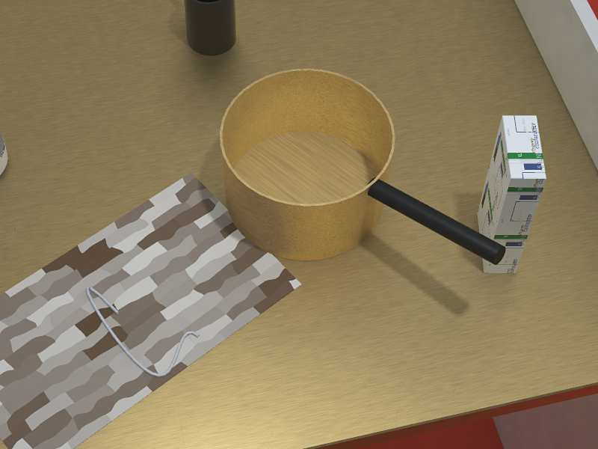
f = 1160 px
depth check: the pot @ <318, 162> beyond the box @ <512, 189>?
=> yes
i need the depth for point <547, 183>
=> 1.43 metres
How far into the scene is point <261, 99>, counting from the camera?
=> 1.39 metres
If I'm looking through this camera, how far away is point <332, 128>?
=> 1.45 metres
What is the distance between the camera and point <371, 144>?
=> 1.42 metres
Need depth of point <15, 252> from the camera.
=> 1.36 metres
